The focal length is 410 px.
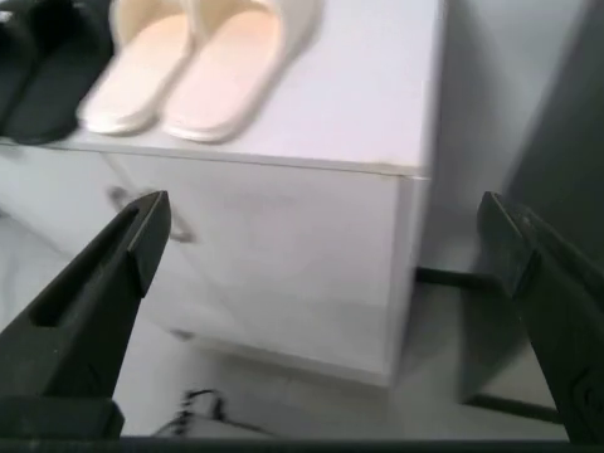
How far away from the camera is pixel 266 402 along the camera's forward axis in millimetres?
866

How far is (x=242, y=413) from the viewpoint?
2.833 feet

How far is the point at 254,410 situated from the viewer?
2.828 feet

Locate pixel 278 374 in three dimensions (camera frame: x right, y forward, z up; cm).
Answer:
(-5.1, 88.3, -31.9)

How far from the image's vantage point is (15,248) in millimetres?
1094

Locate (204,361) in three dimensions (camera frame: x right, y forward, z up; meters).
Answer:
(-0.218, 0.914, -0.302)

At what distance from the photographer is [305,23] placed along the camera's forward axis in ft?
1.269

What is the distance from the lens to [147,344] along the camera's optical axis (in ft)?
3.104

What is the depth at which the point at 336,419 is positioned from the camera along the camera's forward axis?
0.833m

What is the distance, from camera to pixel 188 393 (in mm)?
893
